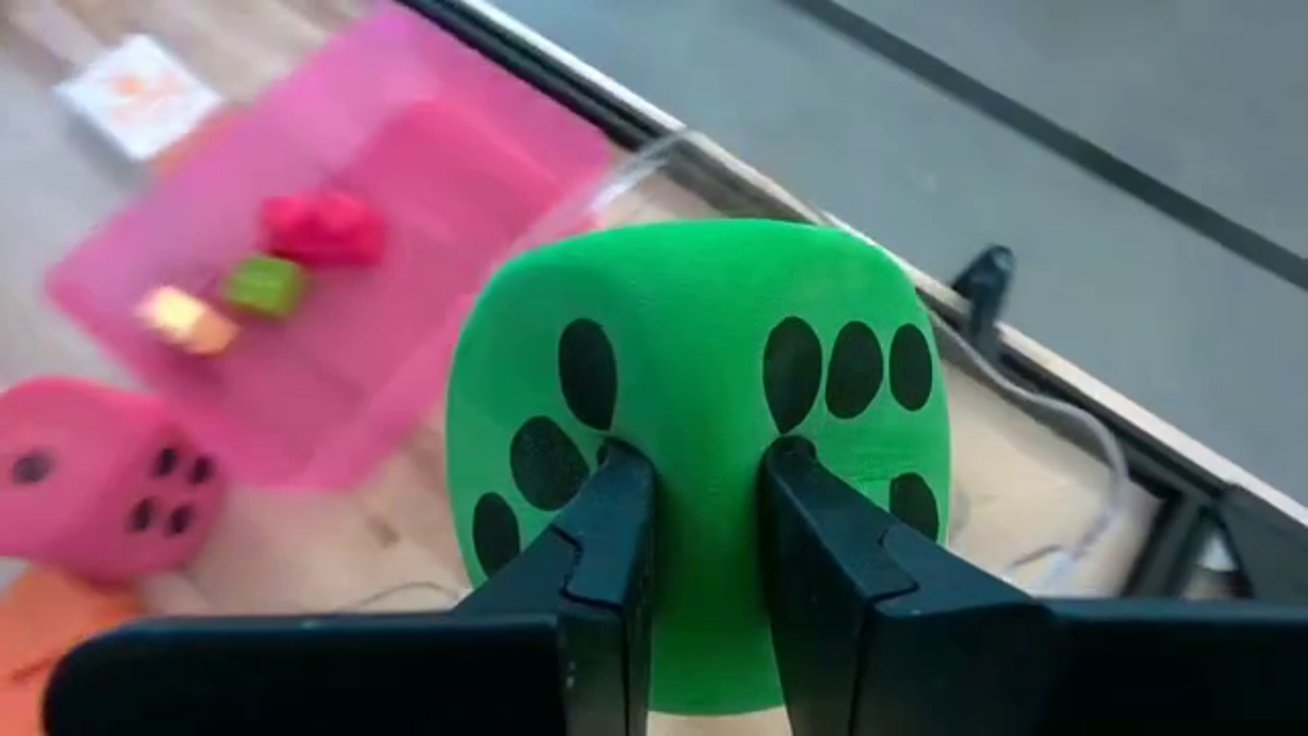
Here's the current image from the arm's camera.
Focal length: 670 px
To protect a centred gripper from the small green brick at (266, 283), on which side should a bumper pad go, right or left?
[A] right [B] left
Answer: B
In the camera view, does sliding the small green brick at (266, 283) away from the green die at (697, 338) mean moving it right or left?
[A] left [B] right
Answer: A
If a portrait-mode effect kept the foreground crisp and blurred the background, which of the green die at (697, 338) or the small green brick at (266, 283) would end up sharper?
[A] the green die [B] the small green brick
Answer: A
